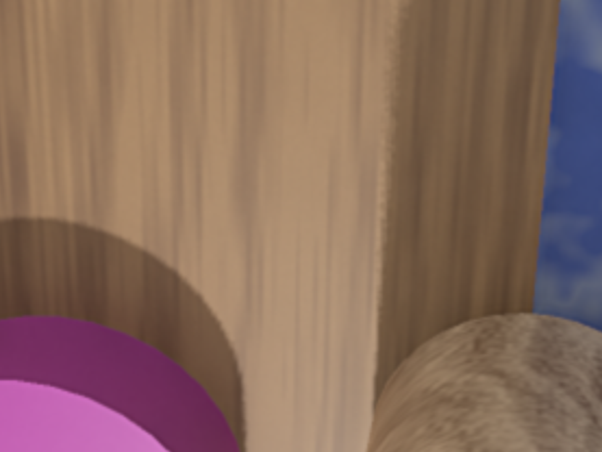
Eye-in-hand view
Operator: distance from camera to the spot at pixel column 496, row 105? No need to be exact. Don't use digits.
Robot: nineteen centimetres
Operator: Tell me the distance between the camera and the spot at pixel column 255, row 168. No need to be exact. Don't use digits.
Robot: twenty centimetres
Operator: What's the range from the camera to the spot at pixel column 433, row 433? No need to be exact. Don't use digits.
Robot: eighteen centimetres
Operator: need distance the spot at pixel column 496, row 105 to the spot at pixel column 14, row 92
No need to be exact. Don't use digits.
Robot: seven centimetres
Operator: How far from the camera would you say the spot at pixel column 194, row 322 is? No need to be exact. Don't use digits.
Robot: twenty-one centimetres
